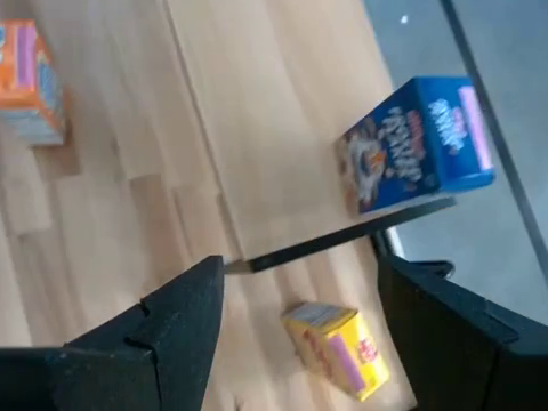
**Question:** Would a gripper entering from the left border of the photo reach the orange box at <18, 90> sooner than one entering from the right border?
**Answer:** yes

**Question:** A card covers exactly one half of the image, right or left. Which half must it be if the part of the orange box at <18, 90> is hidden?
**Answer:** left

